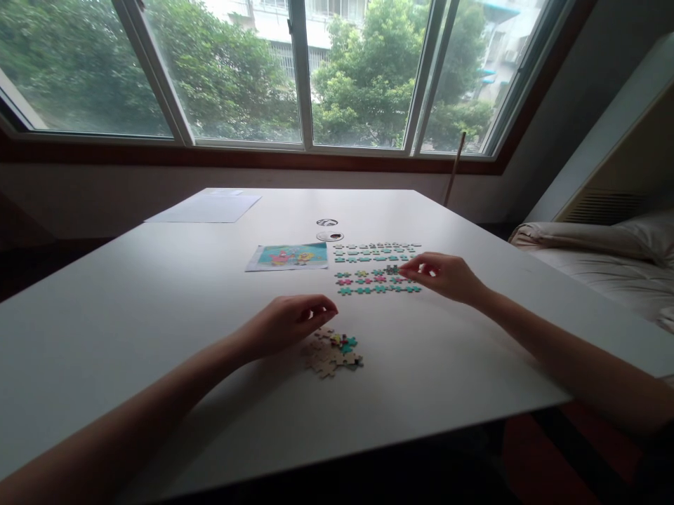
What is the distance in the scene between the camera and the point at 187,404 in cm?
20.2

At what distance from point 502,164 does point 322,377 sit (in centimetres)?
232.2

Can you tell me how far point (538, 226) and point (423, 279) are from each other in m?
1.499

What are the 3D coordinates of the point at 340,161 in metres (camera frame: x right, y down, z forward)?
(0.032, -0.820, 1.457)

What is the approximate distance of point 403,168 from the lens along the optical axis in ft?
5.029

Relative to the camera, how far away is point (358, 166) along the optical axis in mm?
1503

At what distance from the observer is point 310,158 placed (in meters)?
1.426

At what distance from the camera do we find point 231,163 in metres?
1.461

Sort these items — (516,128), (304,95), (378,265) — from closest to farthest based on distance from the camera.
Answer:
(378,265), (304,95), (516,128)

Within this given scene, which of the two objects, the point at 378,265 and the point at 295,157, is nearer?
the point at 378,265

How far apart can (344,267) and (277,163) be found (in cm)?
140.2

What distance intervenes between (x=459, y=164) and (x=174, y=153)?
191.7 centimetres

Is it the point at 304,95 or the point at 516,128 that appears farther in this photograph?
the point at 516,128

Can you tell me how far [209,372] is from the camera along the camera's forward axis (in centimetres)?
20.1

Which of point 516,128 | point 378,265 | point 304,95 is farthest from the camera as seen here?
point 516,128

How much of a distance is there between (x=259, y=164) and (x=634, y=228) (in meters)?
2.509

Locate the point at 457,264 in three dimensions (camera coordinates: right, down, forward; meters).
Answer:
(0.152, 0.021, 0.256)

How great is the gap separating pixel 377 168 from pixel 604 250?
5.171ft

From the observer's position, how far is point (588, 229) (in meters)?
1.160

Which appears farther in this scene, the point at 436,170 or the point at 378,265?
the point at 436,170

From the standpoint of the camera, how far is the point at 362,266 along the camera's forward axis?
0.422 metres

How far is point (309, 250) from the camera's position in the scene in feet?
1.571

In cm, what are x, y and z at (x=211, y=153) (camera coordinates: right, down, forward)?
(-74.9, -80.1, 139.6)
